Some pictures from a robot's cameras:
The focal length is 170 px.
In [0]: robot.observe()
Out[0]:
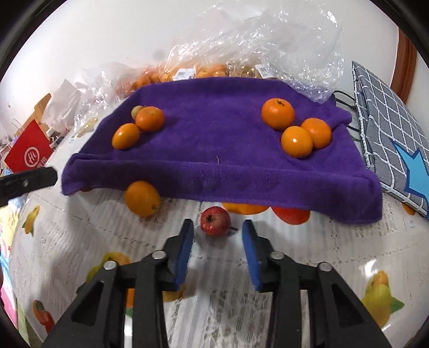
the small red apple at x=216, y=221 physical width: 23 mm
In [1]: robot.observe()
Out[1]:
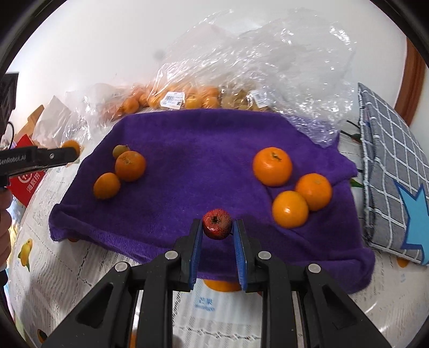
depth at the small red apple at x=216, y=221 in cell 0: 116 mm
